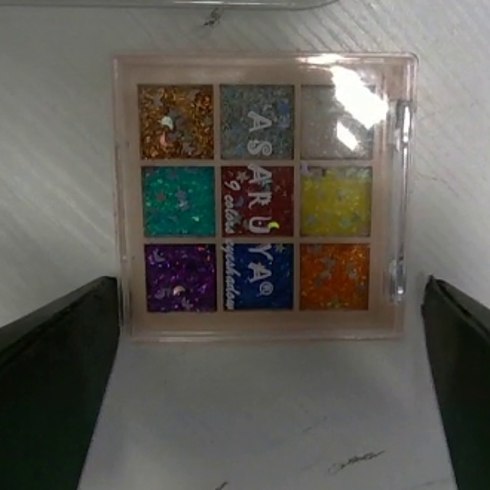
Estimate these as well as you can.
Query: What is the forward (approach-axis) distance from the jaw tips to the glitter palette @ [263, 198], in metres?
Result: Roughly 0.011 m
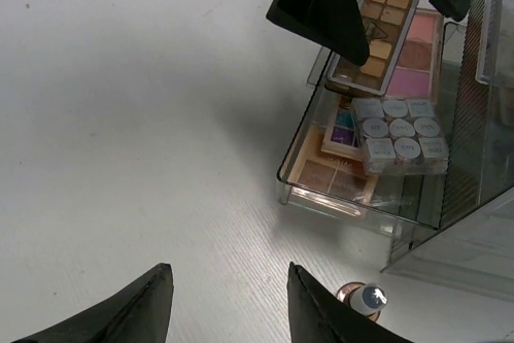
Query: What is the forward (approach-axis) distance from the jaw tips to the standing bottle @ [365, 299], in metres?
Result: Roughly 0.052 m
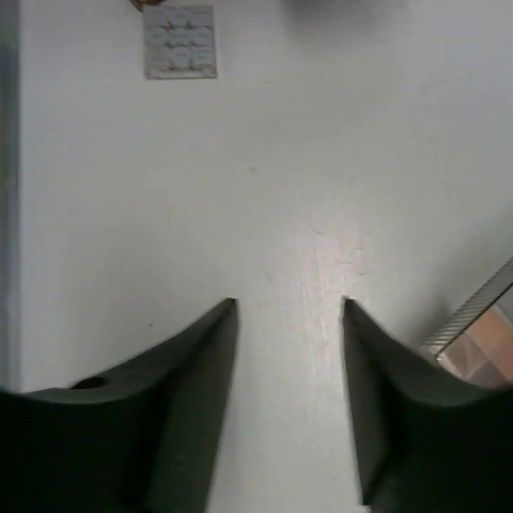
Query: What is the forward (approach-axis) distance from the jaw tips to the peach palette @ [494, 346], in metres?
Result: Roughly 0.071 m
